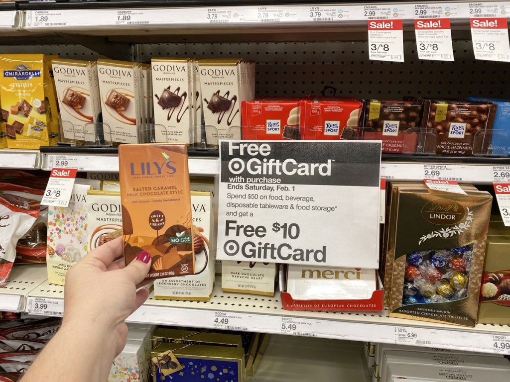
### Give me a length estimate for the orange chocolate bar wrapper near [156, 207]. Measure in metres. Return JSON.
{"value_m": 0.165}

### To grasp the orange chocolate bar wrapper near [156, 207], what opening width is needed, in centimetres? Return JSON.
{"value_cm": 8.5}

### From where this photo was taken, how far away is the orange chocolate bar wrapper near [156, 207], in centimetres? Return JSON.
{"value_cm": 56.1}

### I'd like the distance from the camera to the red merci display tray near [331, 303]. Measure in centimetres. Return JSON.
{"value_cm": 68.1}

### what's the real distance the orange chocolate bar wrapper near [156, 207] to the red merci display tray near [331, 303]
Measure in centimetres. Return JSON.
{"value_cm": 30.6}

